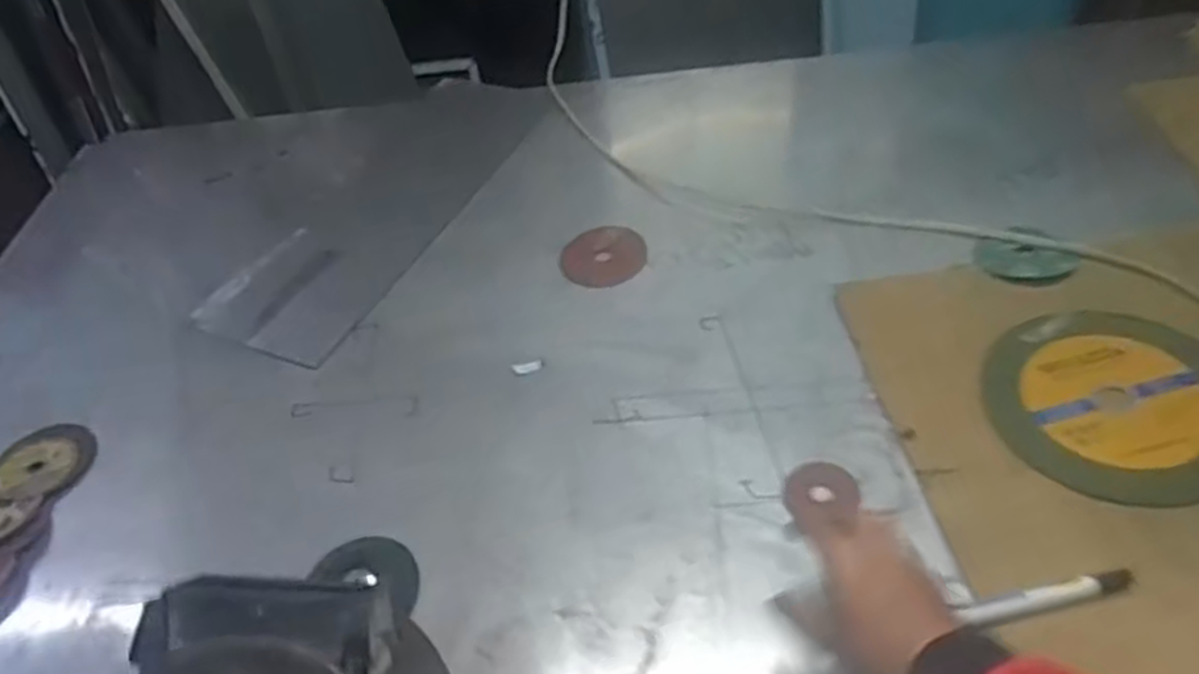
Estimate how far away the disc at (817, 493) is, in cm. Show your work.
Edges: (783, 497), (861, 497)
Physical span ≈ 6.5 cm
Span in the image = 861 − 783 = 78 px
Focal length ≈ 880 px
Depth = focal length × physical span / span in the image = 880 × 6.5 / 78 = 73.3 cm
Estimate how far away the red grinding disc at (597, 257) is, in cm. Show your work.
Edges: (559, 257), (647, 257)
Physical span ≈ 9.8 cm
Span in the image = 647 − 559 = 88 px
Depth = focal length × physical span / span in the image = 880 × 9.8 / 88 = 98.0 cm
